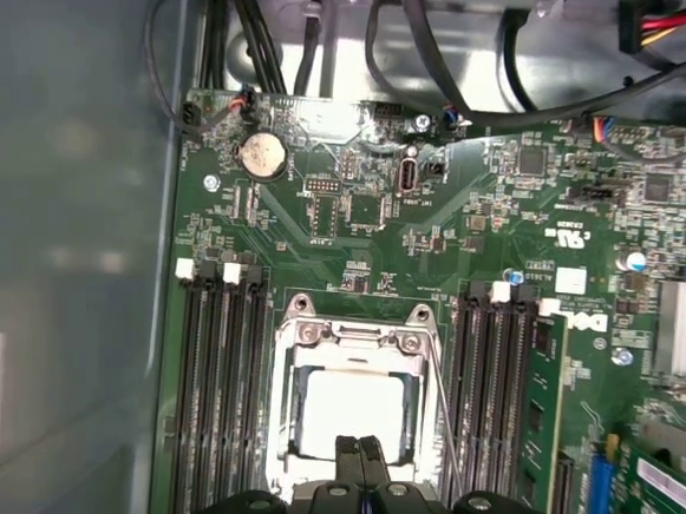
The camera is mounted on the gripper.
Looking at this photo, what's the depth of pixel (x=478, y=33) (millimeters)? 230 mm.
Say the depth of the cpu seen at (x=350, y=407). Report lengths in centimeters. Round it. 21 cm.
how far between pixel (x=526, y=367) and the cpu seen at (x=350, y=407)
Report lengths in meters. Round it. 0.08 m.
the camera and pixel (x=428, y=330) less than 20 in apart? Yep.
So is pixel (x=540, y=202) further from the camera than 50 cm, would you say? Nope.
